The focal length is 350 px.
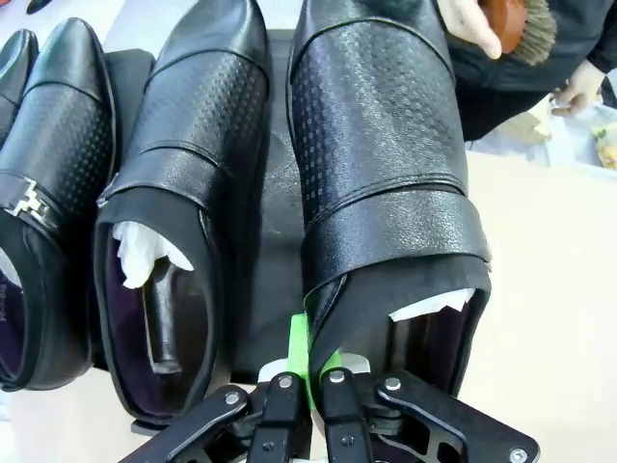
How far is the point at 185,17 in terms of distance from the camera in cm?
20.4

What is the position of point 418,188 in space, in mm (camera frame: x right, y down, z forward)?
(32, -14, 99)

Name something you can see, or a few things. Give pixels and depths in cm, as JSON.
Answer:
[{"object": "shoes", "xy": [183, 193], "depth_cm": 14.5}]

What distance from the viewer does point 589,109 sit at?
126.0cm

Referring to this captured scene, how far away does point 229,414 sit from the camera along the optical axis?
0.082 metres

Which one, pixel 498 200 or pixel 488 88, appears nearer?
pixel 498 200

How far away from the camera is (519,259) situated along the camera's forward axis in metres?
0.308

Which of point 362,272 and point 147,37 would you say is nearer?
point 362,272

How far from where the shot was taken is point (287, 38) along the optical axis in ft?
0.709

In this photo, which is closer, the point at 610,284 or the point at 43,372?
the point at 43,372

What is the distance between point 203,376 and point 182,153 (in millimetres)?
105

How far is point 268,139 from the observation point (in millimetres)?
226

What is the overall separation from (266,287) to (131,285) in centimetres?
9.0

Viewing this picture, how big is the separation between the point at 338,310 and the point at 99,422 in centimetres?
34.8

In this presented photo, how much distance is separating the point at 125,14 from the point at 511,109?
75.68 inches

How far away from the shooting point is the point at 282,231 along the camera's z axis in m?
0.230

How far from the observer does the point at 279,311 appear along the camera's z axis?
0.762 ft

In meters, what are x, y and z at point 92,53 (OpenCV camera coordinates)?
(-0.157, -0.133, 0.194)
